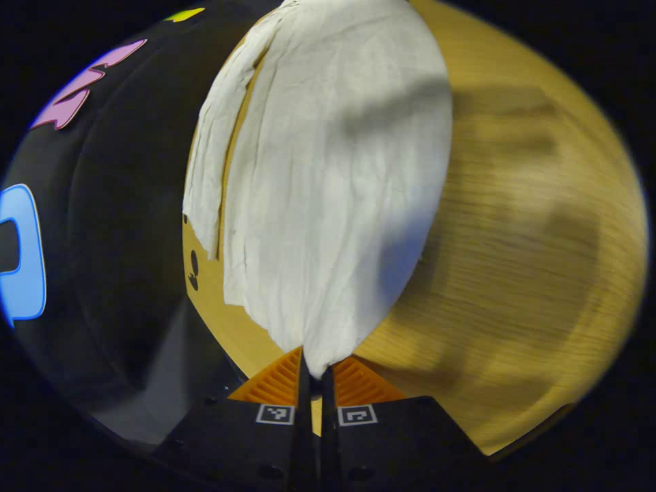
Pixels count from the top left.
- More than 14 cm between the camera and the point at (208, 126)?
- Yes.
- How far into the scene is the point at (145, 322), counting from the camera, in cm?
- The point at (145, 322) sits about 36.5 cm away.
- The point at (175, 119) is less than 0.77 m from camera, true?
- Yes.
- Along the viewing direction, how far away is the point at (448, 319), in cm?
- The point at (448, 319) sits about 7.8 cm away.
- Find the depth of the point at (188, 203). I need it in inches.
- The depth is 15.2 in.
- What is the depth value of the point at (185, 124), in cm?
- Maybe 36.9 cm.
